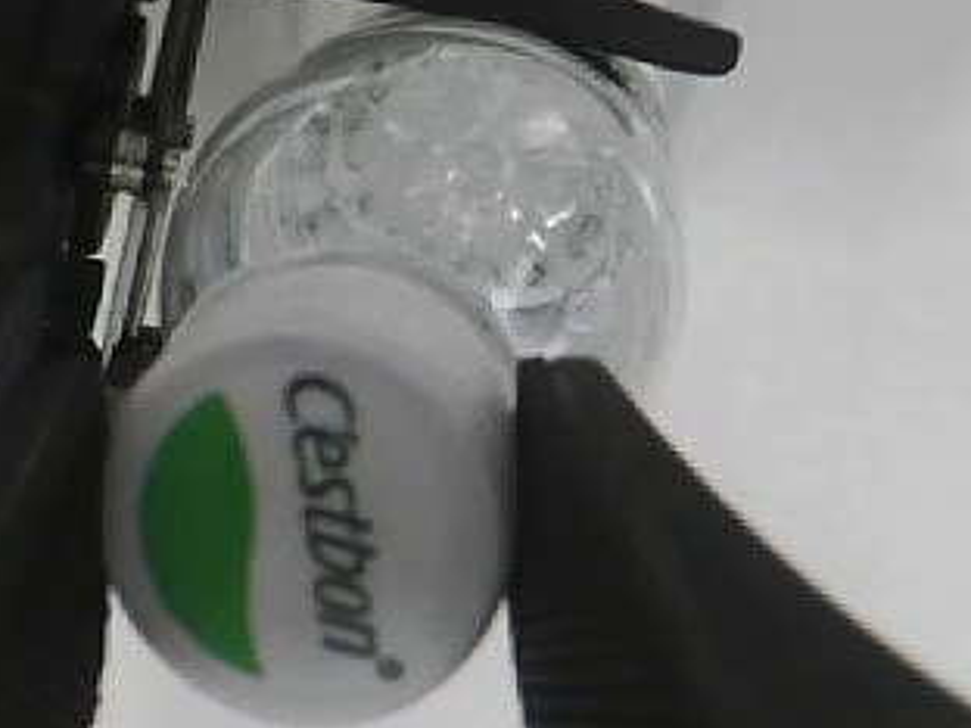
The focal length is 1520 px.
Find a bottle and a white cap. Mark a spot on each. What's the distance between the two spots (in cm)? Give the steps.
Bottle: pixel (437, 210), depth ≈ 18.3 cm
White cap: pixel (306, 499), depth ≈ 11.1 cm
Difference across the image ≈ 2.4 cm
Depth difference = 18.3 - 11.1 = 7.2 cm
Distance = √(difference across the image² + depth difference²) = √(2.4² + 7.2²) = 7.6 cm
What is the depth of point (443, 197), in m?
0.184
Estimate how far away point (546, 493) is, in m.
0.105
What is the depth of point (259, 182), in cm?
18.0
